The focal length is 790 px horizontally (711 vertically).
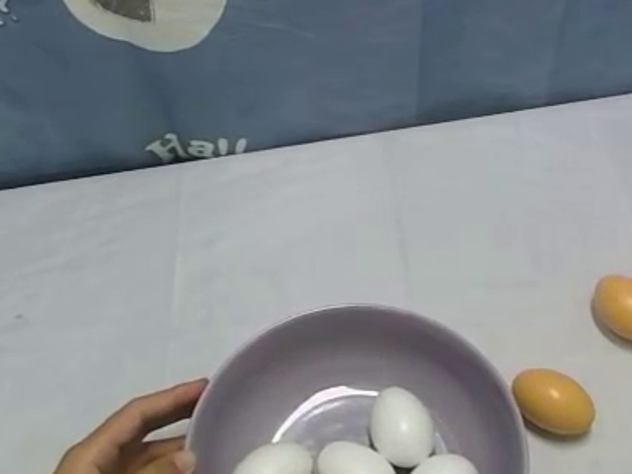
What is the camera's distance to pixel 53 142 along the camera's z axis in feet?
2.381

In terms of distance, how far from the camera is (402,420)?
1.761 feet

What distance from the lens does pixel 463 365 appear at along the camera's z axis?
516 mm

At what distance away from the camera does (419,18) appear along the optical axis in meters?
0.658

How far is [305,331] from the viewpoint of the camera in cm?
52.0

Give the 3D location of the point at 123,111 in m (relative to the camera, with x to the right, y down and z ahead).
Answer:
(-0.171, -0.124, 0.699)

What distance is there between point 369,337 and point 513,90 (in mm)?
354

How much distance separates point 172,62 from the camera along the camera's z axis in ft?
2.150

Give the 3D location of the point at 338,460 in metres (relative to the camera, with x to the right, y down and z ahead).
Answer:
(0.015, 0.157, 0.533)

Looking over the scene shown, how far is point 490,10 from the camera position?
2.176 ft

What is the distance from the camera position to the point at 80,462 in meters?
0.480

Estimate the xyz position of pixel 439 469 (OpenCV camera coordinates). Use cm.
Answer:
(7.8, 16.0, 51.8)

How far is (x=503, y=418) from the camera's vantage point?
0.513 metres
